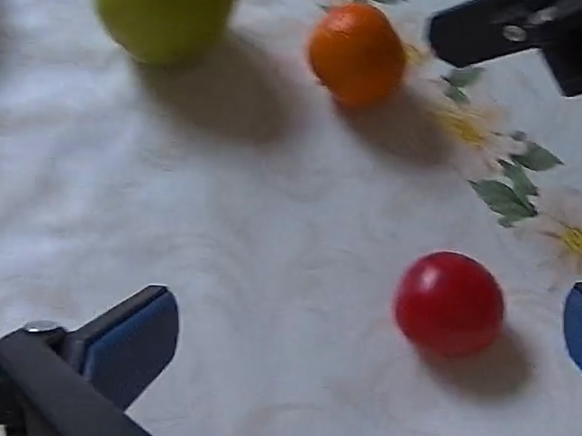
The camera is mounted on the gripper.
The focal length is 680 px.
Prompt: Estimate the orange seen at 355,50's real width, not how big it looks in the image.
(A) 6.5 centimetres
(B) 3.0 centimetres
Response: B

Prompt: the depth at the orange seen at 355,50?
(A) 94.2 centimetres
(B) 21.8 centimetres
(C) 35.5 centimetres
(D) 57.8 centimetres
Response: B

